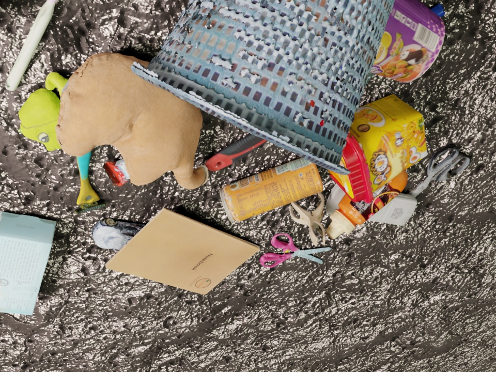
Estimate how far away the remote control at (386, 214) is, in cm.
78.3
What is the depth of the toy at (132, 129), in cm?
58.4
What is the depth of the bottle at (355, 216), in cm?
72.2
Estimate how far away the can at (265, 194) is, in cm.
70.2
